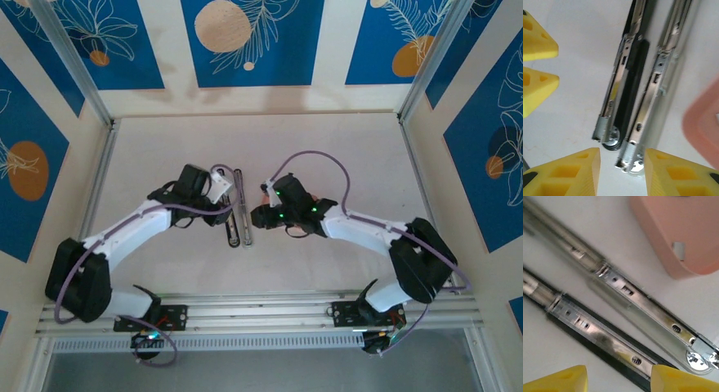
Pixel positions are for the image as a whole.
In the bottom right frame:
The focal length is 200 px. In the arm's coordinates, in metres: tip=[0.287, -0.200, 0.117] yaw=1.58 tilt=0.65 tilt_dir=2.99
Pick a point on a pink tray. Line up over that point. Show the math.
Pink tray: pixel (705, 246)
Going straight down, the gripper lands at: (608, 358)
Gap right in the image ~ 0.112 m
Gap up in the image ~ 0.118 m
Image right, in the arm's axes = (cos(yaw), sin(yaw)) = (cos(1.58), sin(1.58)) = (-0.009, 1.000)
Image up, in the arm's axes = (-sin(yaw), cos(yaw)) = (-1.000, -0.009)
Move = gap right * image right + gap up * image up = 0.112 * (-0.009, 1.000) + 0.118 * (-1.000, -0.009) = (-0.119, 0.111) m
Target = tip + move = (0.287, -0.200) + (-0.119, 0.111) = (0.168, -0.089) m
Length of the move = sqrt((-0.119)**2 + 0.111**2) = 0.163 m
Lined up already (within 0.02 m)? 0.163 >= 0.02, so no
